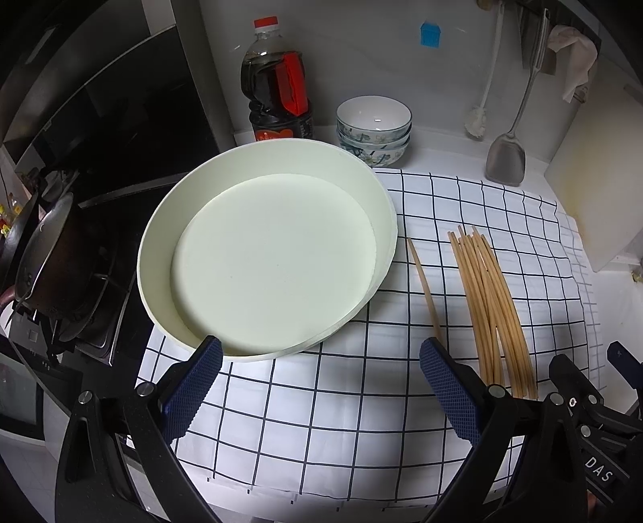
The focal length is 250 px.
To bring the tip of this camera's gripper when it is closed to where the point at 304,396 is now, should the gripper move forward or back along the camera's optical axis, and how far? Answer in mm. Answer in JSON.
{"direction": "forward", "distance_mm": 93}

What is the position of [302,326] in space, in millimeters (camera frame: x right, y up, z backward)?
(-19, -56, -238)

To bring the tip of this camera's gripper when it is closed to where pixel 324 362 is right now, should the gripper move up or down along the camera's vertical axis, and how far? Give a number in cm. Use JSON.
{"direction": "down", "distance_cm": 6.1}

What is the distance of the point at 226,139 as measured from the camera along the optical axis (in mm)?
394

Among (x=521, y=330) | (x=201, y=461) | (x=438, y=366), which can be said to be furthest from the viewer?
(x=521, y=330)

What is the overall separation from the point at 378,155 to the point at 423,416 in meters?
0.342

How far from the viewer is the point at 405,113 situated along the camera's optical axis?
1.003 feet

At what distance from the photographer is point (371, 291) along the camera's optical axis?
0.192 m

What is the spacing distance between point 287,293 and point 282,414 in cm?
12.7

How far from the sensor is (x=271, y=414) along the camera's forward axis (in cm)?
21.3

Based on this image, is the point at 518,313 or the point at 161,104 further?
the point at 161,104

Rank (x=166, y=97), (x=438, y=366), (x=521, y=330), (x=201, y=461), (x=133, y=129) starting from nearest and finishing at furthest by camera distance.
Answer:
(x=438, y=366)
(x=201, y=461)
(x=521, y=330)
(x=166, y=97)
(x=133, y=129)

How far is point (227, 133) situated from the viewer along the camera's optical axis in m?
0.390

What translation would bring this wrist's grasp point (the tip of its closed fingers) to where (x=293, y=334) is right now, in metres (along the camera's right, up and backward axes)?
(-0.027, -0.029, -0.104)

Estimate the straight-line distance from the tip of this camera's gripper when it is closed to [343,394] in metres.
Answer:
0.131

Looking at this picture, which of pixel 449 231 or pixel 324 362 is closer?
pixel 324 362

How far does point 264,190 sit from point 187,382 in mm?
306

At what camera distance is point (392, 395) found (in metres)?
0.218

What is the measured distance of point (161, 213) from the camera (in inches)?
10.46

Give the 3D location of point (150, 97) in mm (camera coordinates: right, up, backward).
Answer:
(-282, 281, -257)

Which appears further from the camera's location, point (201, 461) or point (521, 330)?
point (521, 330)

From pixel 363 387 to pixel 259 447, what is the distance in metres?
0.124

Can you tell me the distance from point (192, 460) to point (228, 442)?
56mm

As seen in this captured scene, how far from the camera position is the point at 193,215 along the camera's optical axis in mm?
320

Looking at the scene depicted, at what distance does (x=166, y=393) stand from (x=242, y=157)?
1.084 ft

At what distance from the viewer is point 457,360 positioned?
0.231 m

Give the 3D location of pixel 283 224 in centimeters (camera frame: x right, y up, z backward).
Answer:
(-4.8, 5.6, -30.3)
